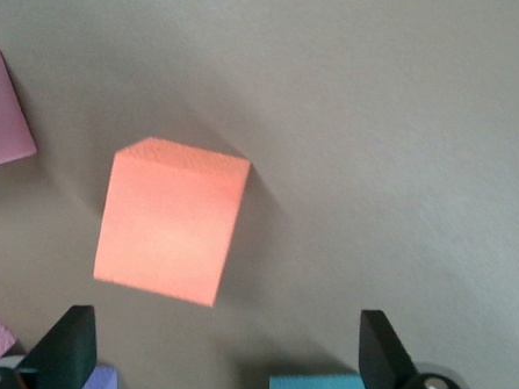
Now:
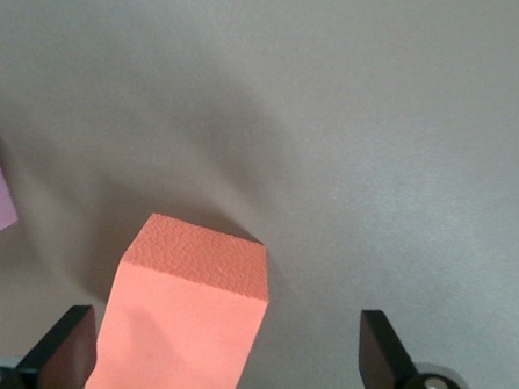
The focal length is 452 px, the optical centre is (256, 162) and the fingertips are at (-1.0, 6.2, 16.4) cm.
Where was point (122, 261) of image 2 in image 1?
[117, 154]
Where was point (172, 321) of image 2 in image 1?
[162, 204]
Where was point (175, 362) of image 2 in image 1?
[168, 244]
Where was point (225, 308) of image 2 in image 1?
[207, 190]
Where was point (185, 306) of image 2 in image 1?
[172, 190]
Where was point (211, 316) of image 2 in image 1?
[195, 198]
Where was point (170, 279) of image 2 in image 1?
[157, 166]
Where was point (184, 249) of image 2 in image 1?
[173, 154]
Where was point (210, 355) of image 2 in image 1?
[197, 235]
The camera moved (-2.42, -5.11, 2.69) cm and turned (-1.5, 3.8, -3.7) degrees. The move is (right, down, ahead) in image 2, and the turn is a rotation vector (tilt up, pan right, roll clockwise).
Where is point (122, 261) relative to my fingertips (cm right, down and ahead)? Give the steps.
In image 1: (117, 154)
Lens distortion: small
With the camera's turn undone = (117, 154) rotated by (1.5, -3.8, 3.7) degrees = (85, 132)
Shift in y = 132 - 261 = -129 px
Pixels from centre = 132 - 162 = -30 px
Depth = (focal length * move down - pixels from centre * move ahead) / shift = (452 * (-5.11) - (-30) * 2.69) / (-129) = (-2309.72 - (-80.7)) / (-129) = -2229.02 / (-129) = 17.3 cm
Right of the camera = (x - centre x) * depth / focal length = (122 - 256) * 17.3 / 452 = -5.1 cm
Down from the camera = (y - centre y) * depth / focal length = (261 - 162) * 17.3 / 452 = 3.8 cm
From the fingertips = (right, down, depth) - fingertips = (-5.1, 3.8, 17.3) - (-1.0, 6.2, 16.4) = (-4.1, -2.4, 0.9) cm
Between the fingers? no
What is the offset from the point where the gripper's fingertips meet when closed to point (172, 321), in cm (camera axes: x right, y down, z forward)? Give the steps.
In image 1: (162, 204)
Lens distortion: small
With the camera's turn undone = (162, 204) rotated by (1.5, -3.8, 3.7) degrees = (128, 185)
Shift in y = 185 - 321 = -136 px
Pixels from centre = 185 - 162 = 23 px
Depth = (focal length * move down - pixels from centre * move ahead) / shift = (452 * (-5.11) - 23 * 2.69) / (-136) = (-2309.72 - 61.87) / (-136) = -2371.59 / (-136) = 17.4 cm
Right of the camera = (x - centre x) * depth / focal length = (172 - 256) * 17.4 / 452 = -3.2 cm
Down from the camera = (y - centre y) * depth / focal length = (321 - 162) * 17.4 / 452 = 6.1 cm
From the fingertips = (right, down, depth) - fingertips = (-3.2, 6.1, 17.4) - (-1.0, 6.2, 16.4) = (-2.2, -0.1, 1.0) cm
Between the fingers? maybe
